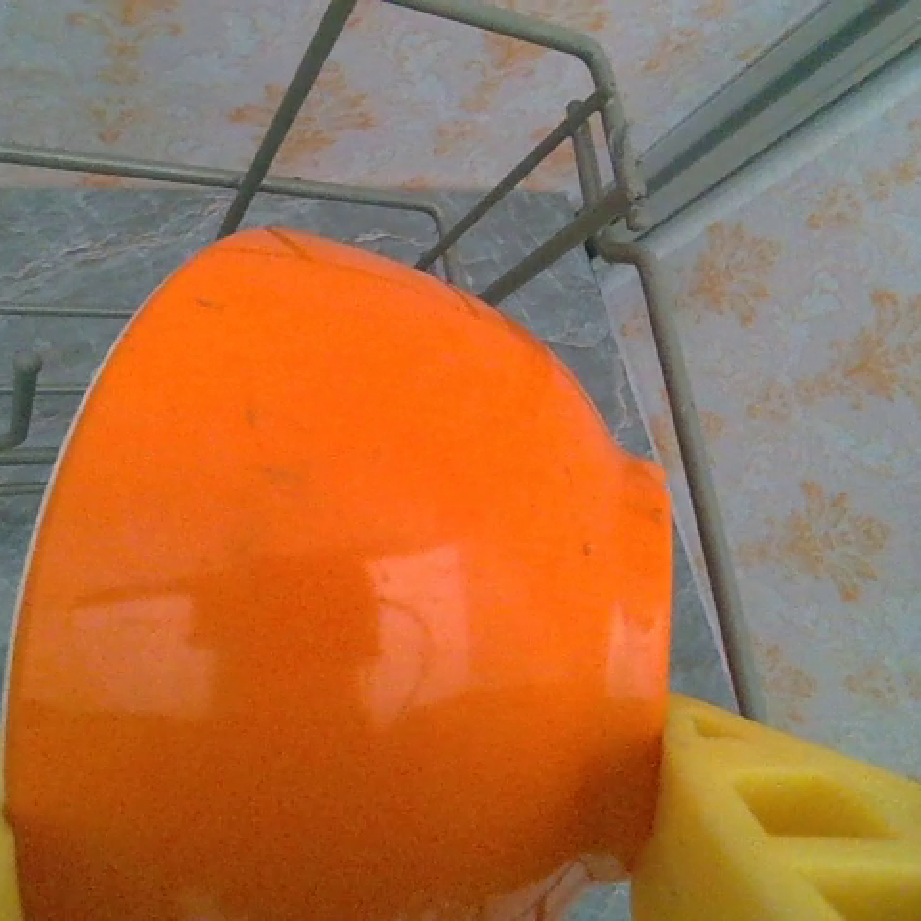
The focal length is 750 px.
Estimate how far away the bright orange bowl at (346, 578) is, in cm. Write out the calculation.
Actual size ≈ 6.6 cm
Edges: (25, 574), (672, 574)
Size in the image = 672 − 25 = 647 px
Distance from the camera = focal length × actual size ÷ size in the image = 750 × 6.6 ÷ 647 = 7.7 cm
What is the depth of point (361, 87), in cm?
28.3
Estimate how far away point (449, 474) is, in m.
0.077
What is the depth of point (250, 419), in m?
0.073
